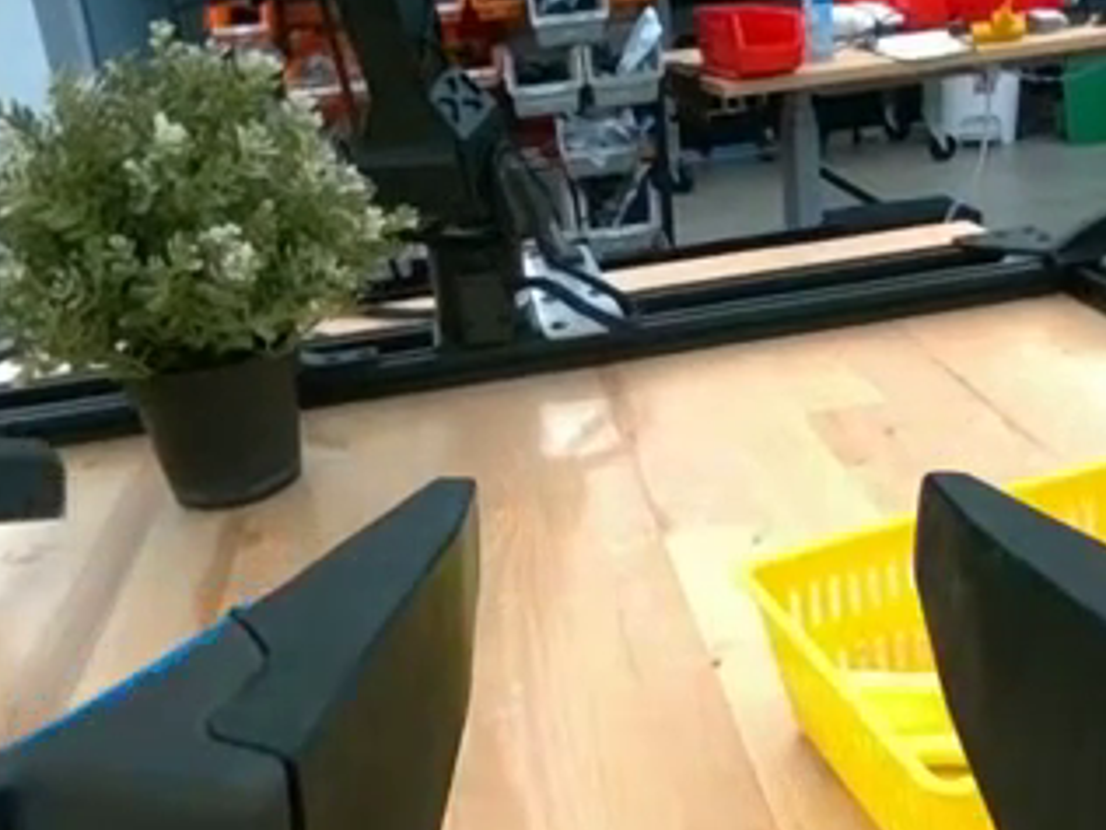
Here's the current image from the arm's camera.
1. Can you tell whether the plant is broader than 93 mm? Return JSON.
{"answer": true}
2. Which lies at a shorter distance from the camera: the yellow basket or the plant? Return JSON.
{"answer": "yellow basket"}
